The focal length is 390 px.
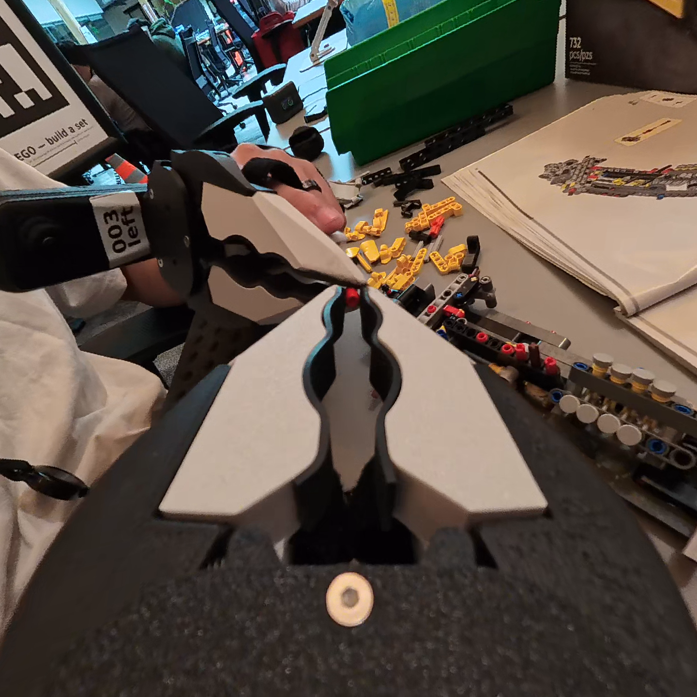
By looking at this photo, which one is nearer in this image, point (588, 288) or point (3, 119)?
point (588, 288)

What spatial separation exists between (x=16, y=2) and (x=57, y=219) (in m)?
0.719

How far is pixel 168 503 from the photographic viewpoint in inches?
2.65

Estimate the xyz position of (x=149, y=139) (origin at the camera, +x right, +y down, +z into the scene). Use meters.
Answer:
(-1.317, -1.404, 2.549)

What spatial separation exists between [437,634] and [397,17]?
52.07 inches

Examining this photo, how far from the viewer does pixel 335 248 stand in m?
0.156

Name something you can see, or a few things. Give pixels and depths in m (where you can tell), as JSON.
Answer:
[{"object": "small red pin", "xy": [351, 297]}, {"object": "green bin", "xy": [435, 82], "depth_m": 0.450}, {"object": "open instruction booklet", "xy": [646, 207], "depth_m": 0.259}]

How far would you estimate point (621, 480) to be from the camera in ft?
0.556

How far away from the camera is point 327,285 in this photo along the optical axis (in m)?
0.163

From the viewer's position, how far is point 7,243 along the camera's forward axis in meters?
0.172

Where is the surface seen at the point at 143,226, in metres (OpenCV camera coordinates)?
(-0.124, -0.075, 0.235)

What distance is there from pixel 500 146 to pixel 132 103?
1194 mm

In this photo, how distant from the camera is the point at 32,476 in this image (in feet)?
0.818

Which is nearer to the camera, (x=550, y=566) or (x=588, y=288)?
(x=550, y=566)

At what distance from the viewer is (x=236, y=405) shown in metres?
0.085

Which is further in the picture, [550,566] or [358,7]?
[358,7]

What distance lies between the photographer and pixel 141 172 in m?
1.569

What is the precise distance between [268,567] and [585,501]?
5.2 centimetres
